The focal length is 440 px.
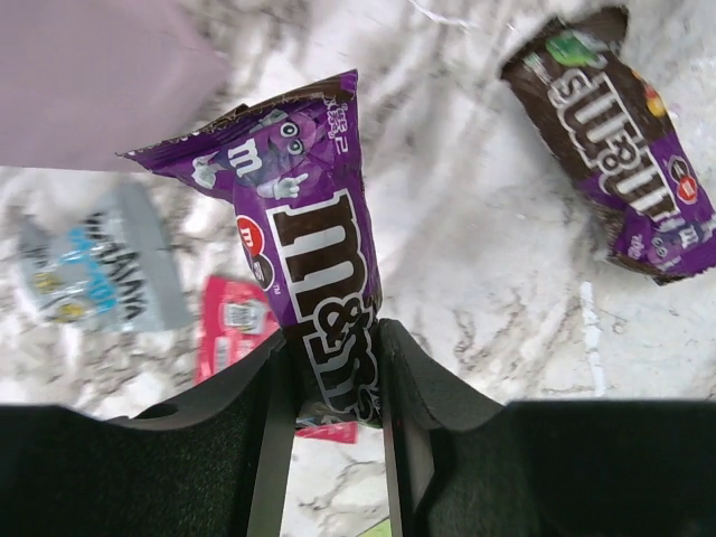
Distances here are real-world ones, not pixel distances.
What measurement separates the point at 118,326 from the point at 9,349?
12.1cm

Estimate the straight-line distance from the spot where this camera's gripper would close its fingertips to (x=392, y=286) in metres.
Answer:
0.10

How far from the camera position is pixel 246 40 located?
8.96 inches

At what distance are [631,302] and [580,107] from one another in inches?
3.96

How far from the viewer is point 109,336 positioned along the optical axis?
294 millimetres

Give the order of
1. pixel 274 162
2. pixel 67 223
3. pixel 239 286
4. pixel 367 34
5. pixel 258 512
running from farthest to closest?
pixel 67 223 > pixel 239 286 > pixel 367 34 > pixel 274 162 > pixel 258 512

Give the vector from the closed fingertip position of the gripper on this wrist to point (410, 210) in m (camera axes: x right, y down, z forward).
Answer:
(0.032, -0.052, 0.080)

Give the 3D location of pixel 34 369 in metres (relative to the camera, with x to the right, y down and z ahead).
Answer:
(-0.239, 0.069, 0.316)

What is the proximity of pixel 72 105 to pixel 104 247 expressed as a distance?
0.10m

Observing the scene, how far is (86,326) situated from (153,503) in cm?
25.9

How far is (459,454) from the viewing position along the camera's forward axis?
4.5 centimetres

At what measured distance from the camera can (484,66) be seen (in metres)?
0.20

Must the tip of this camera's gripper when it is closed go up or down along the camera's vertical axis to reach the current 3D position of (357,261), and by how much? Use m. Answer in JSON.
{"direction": "up", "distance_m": 0.022}

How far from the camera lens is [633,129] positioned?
0.569 feet

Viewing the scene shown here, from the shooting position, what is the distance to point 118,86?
17.9 cm

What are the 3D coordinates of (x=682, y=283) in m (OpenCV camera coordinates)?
(0.154, 0.004, 0.208)

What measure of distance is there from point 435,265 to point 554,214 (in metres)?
0.06

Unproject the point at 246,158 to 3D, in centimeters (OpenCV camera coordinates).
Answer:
(-2.8, -2.8, 10.7)

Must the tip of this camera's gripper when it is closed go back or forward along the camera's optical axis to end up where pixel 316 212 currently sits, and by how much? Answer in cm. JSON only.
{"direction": "back", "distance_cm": 3.9}

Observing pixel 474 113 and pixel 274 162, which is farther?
pixel 474 113

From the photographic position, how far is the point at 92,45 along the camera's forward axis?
15.4 centimetres

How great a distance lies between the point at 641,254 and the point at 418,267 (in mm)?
102

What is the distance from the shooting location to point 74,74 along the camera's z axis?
0.518ft

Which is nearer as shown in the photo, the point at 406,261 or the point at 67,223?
the point at 406,261

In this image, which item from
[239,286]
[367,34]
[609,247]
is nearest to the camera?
[609,247]

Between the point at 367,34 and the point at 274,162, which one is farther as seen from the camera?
the point at 367,34

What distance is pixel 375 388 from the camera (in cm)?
13.2
